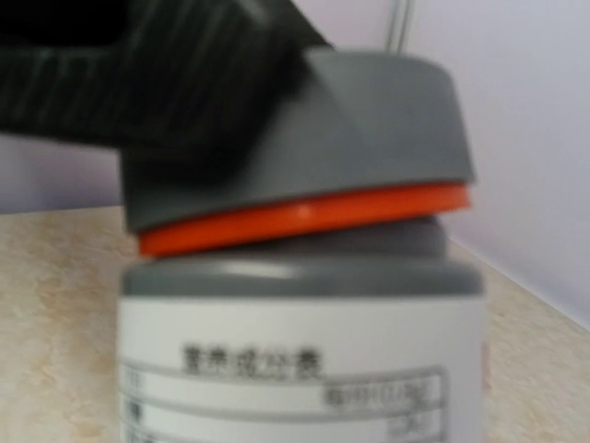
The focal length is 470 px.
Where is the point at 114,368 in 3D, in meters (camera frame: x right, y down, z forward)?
(-0.145, 0.122, 0.367)

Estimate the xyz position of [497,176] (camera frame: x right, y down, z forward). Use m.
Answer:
(0.315, -0.068, 0.678)

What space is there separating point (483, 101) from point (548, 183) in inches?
6.61

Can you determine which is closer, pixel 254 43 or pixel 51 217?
pixel 254 43

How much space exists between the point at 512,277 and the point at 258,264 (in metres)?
0.71

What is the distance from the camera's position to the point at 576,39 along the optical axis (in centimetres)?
54.1

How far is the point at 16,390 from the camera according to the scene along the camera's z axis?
0.32 meters

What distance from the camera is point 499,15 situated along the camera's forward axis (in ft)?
2.10

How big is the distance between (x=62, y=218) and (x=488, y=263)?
2.066ft

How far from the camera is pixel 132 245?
55.7cm

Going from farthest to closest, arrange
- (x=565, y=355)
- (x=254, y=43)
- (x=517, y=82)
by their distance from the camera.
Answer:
(x=517, y=82) → (x=565, y=355) → (x=254, y=43)

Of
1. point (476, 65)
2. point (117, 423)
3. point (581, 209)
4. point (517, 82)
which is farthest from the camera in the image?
point (476, 65)

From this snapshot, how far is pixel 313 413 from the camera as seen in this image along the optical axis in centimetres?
4.1

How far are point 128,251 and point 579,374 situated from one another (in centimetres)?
53.0

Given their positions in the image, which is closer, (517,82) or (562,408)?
(562,408)

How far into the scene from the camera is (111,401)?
0.34 meters

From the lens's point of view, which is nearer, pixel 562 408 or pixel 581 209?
pixel 562 408

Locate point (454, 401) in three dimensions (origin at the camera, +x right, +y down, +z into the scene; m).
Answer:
(0.018, 0.020, 0.048)

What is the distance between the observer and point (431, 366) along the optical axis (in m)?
0.05

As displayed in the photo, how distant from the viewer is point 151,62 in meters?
0.04

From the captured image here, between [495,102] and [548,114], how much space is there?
9.2cm

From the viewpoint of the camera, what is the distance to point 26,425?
0.29 meters

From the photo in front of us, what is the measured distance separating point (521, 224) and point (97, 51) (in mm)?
705
